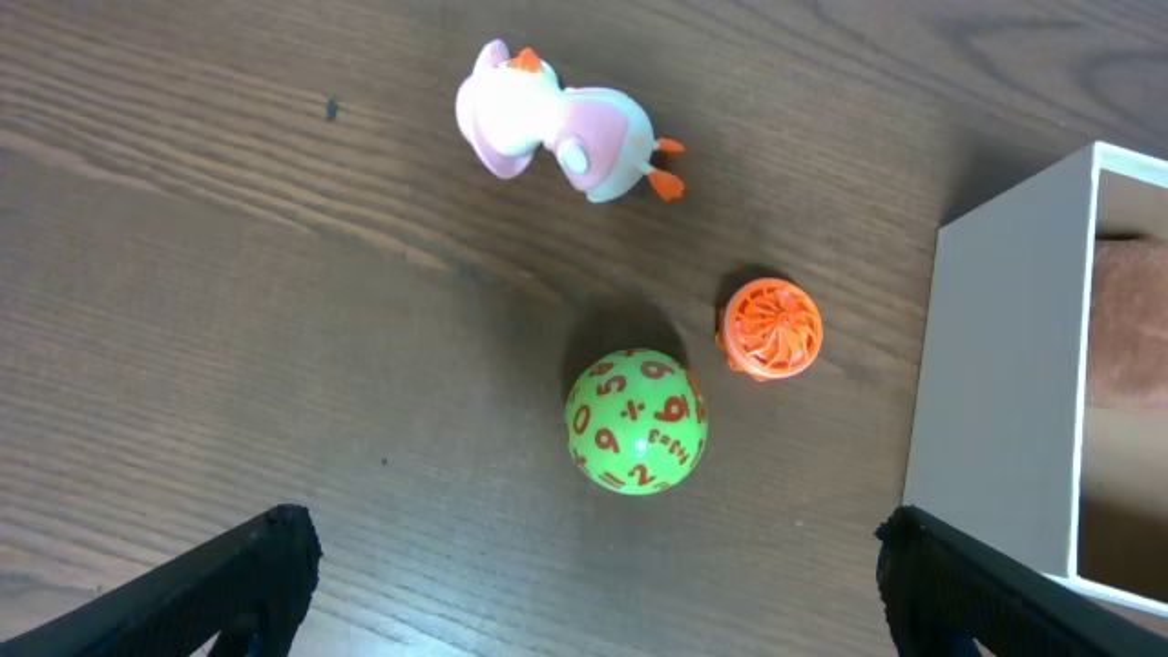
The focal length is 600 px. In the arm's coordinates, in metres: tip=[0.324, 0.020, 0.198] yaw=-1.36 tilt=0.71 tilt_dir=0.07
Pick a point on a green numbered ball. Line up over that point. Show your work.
Green numbered ball: at (634, 413)
Spot straight below the gripper: (534, 497)
Gap right in the picture ~ 0.037 m
Gap up in the picture ~ 0.036 m
Picture right, in the arm's axes = (cos(yaw), sin(yaw)) = (cos(-1.36), sin(-1.36)) = (0.209, -0.978)
Picture up, in the arm's axes = (-sin(yaw), cos(yaw)) = (0.978, 0.209)
Move = gap right * picture right + gap up * picture up = 0.037 * (0.209, -0.978) + 0.036 * (0.978, 0.209) = (0.043, -0.029) m
Goal = tip + move = (0.324, 0.020) + (0.043, -0.029) = (0.367, -0.009) m
Length of the move = sqrt(0.043**2 + (-0.029)**2) = 0.052 m
Lined up before the move (within 0.02 m)? 0.052 >= 0.02, so no
